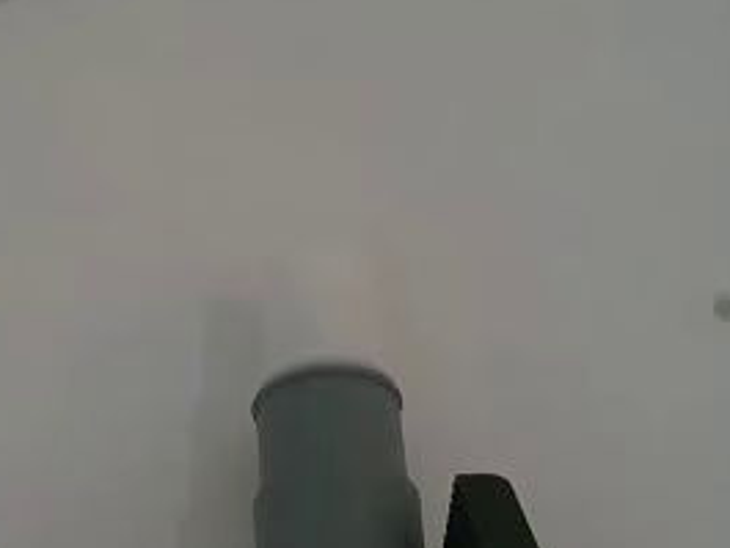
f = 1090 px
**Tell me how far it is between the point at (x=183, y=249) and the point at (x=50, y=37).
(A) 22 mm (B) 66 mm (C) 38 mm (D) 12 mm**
B

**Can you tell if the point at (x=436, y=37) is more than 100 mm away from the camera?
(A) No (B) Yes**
B

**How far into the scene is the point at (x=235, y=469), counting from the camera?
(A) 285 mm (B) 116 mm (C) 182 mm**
C

